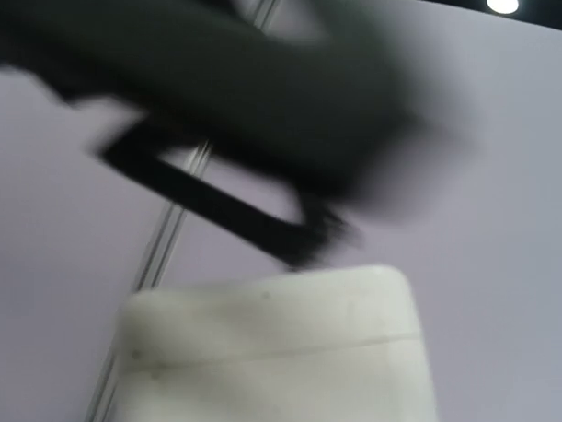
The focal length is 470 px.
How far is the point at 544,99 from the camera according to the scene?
0.649 meters

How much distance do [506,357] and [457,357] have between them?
6.7 centimetres

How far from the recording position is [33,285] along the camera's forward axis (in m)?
0.596

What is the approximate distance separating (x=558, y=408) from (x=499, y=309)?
158 millimetres

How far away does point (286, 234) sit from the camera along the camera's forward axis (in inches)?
5.22

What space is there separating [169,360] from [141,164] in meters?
0.083

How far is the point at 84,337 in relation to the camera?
714mm

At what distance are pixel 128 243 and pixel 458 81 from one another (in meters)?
0.595

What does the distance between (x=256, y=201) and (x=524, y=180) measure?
0.424 m

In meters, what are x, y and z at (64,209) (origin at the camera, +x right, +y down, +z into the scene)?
(-0.299, -0.002, 0.615)

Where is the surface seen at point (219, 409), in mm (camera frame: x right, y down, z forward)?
(-9, 30, 69)

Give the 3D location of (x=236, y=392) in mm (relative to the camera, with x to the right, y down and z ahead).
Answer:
(-7, 28, 70)

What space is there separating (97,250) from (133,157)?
60.6 cm

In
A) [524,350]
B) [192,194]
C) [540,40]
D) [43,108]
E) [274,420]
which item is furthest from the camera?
[540,40]

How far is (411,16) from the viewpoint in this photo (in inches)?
29.86

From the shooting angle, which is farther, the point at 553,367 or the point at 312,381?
the point at 553,367

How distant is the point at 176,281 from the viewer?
80.4 centimetres

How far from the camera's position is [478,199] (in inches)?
25.73

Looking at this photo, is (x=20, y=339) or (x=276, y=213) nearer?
(x=20, y=339)

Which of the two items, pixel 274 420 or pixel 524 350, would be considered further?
pixel 524 350

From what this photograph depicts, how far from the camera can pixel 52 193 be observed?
58.9 centimetres

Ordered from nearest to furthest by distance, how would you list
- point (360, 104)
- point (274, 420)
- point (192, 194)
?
point (360, 104)
point (274, 420)
point (192, 194)

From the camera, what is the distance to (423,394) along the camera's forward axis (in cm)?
7.0
